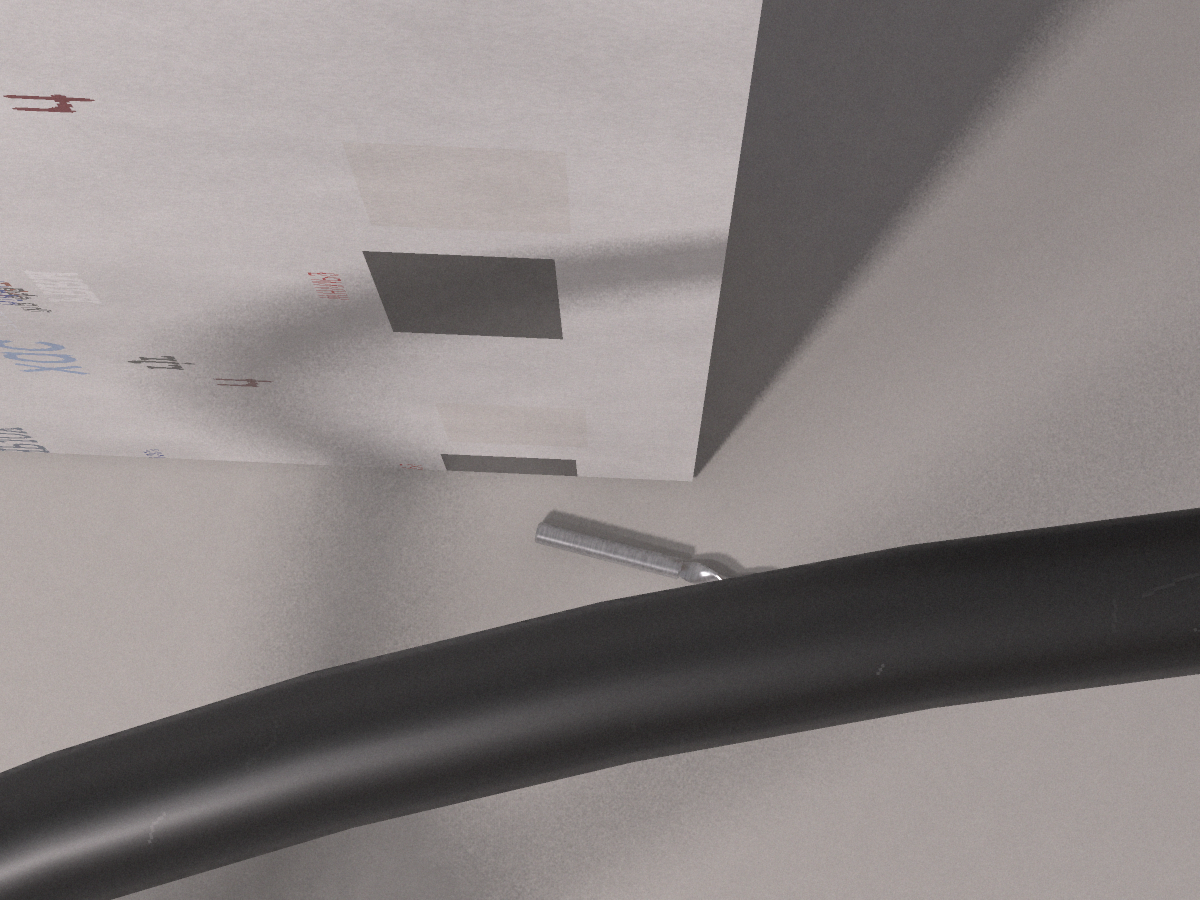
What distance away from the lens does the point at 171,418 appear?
51.7 centimetres

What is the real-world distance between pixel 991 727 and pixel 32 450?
0.15 metres

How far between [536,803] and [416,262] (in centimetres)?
18.4

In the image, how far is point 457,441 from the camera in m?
0.53

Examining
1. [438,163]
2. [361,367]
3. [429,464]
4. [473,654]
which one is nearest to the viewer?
[473,654]

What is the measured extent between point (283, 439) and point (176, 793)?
8.63 inches

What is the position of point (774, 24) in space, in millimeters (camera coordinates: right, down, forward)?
(26, -64, 570)

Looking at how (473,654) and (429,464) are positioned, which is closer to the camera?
(473,654)

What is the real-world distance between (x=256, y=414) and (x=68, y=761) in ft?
0.62

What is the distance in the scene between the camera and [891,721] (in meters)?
0.56

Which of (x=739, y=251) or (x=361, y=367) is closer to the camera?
(x=361, y=367)

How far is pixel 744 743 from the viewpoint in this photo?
1.827 ft

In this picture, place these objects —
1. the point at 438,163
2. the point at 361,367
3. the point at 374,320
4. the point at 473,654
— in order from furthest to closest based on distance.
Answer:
the point at 361,367
the point at 374,320
the point at 438,163
the point at 473,654

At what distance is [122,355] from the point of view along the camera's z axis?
1.510ft

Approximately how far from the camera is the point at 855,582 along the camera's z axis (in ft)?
1.01

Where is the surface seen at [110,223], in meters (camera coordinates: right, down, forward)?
(-0.048, -0.022, 0.372)

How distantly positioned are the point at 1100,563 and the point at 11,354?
194 mm

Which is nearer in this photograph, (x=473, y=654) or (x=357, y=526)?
(x=473, y=654)

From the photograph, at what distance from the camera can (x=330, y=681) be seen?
317mm

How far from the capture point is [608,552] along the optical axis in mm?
557

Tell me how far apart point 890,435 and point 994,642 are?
256 millimetres

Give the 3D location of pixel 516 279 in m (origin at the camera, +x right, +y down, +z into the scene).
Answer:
(-0.009, -0.018, 0.394)

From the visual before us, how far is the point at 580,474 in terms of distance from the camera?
1.833ft
